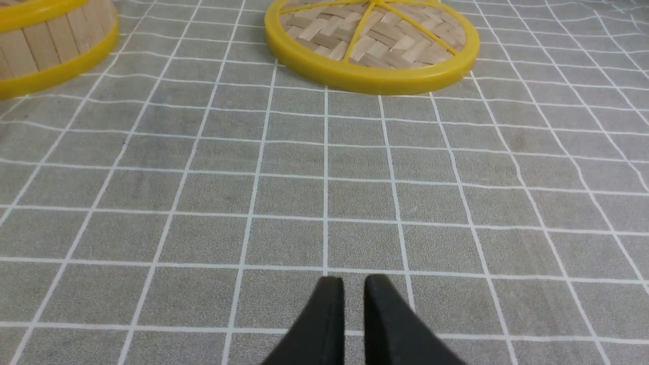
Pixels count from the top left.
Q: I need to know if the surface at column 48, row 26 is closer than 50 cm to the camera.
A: Yes.
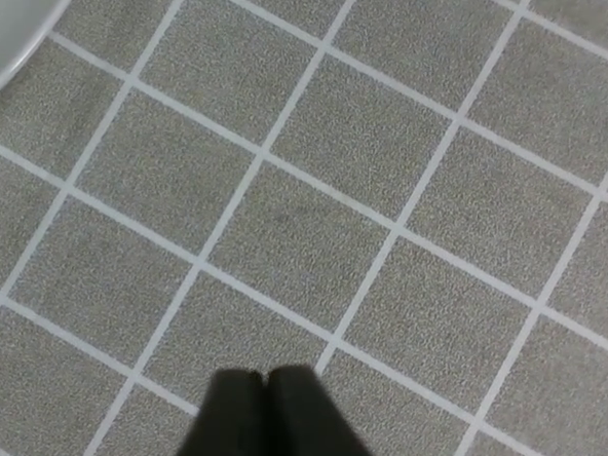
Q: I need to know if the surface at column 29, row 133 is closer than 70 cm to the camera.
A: Yes.
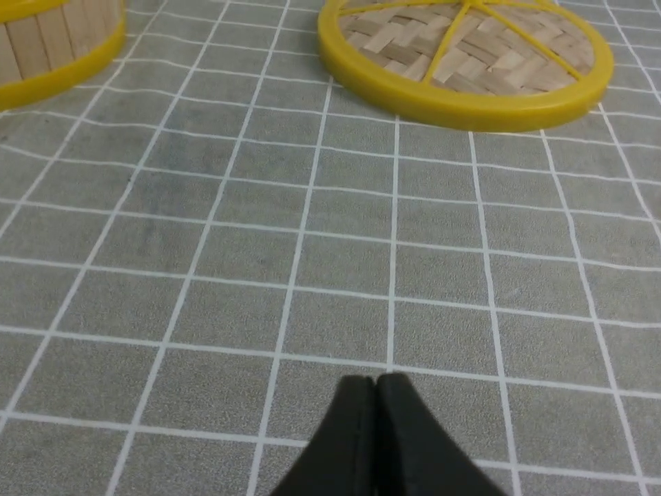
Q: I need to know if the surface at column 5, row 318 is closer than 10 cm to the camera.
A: No.
